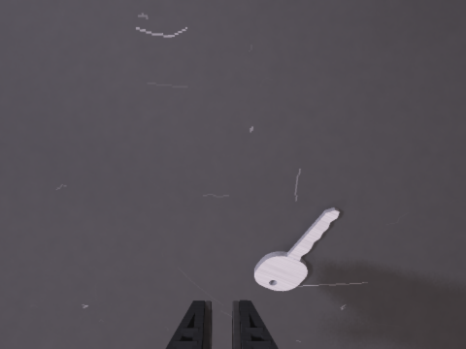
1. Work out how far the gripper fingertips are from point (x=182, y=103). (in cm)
7.3 cm
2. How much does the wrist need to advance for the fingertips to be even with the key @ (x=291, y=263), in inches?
1.7 in
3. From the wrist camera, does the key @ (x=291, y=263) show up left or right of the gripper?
right
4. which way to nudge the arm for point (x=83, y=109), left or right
left
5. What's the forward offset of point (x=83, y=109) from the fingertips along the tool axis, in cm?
4.5 cm
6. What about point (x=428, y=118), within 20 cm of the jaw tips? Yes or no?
yes
